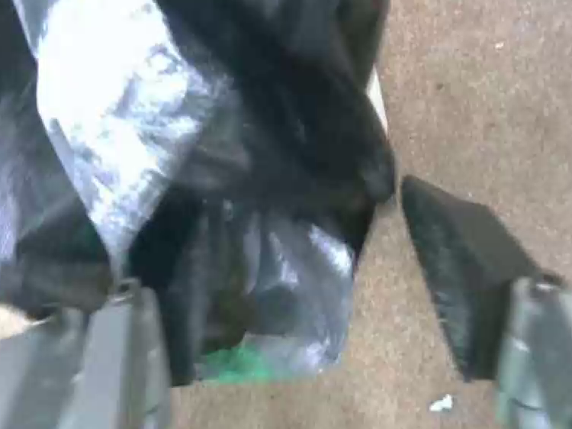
* **lens-to-point at (565, 177) distance:** 12.5 in.
* **the point at (565, 177) to the point at (467, 104) dist:** 3.7 in.
* **the point at (551, 220) z distance from camera:** 12.5 in.
* **the point at (483, 172) depth estimate:** 13.5 in.
* **the point at (362, 291) observed depth:** 14.4 in.
* **the point at (569, 2) distance from viewpoint:** 13.3 in.
* **the point at (450, 11) depth estimate:** 14.8 in.
* **the point at (450, 11) → the point at (362, 291) length:** 9.1 in.
